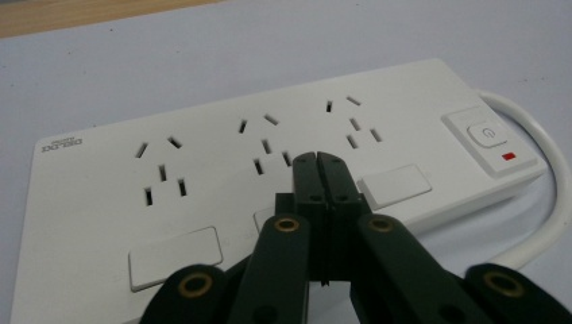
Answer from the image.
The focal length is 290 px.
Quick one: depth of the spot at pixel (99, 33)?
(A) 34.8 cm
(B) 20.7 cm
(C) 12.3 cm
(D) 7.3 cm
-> B
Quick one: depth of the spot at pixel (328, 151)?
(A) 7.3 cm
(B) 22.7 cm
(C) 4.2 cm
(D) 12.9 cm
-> D
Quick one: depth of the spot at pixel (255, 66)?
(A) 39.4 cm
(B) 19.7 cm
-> B
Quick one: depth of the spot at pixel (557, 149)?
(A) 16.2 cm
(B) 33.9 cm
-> A
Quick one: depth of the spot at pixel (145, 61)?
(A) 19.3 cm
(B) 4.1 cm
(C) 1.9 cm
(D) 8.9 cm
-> A
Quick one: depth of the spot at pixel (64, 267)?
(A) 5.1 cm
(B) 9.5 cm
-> B
